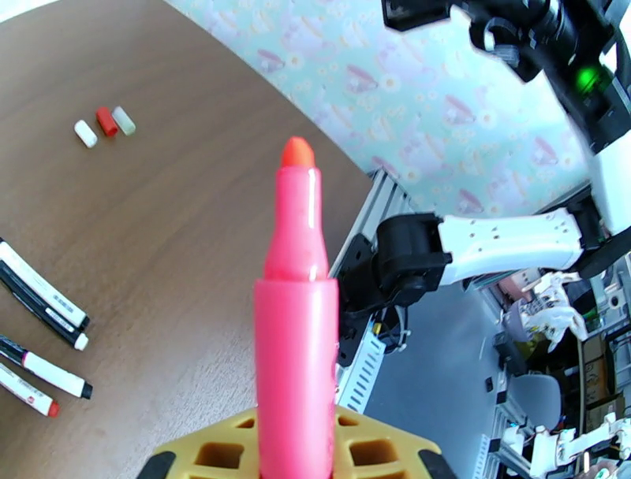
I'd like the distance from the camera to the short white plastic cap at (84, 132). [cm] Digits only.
28.6
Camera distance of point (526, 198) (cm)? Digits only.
53.6
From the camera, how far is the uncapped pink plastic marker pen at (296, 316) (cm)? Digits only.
4.8
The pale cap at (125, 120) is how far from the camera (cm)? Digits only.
32.4
